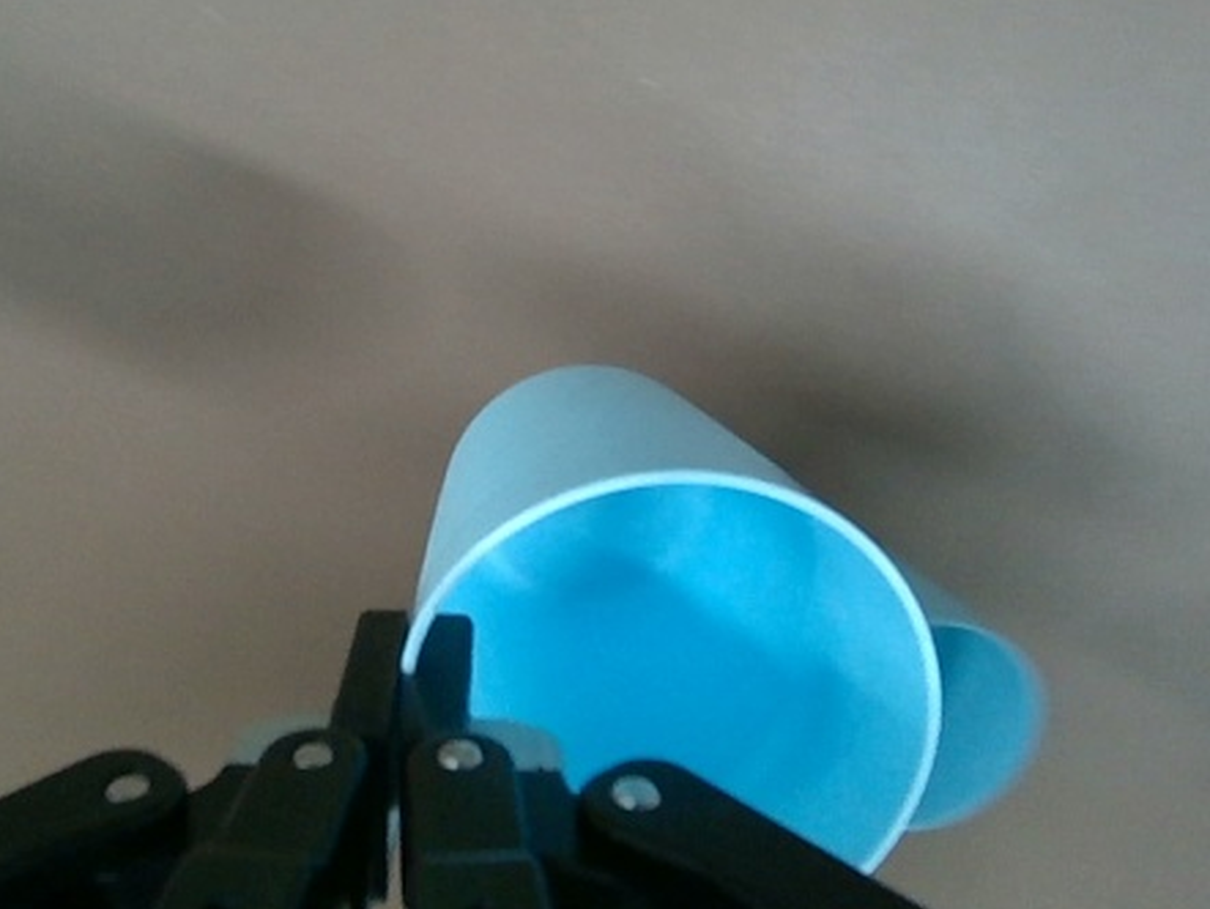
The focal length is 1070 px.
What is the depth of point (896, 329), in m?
0.38
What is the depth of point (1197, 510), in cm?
40.6
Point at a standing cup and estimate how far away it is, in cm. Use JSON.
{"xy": [992, 729], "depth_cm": 35.2}
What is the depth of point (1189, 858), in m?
0.45
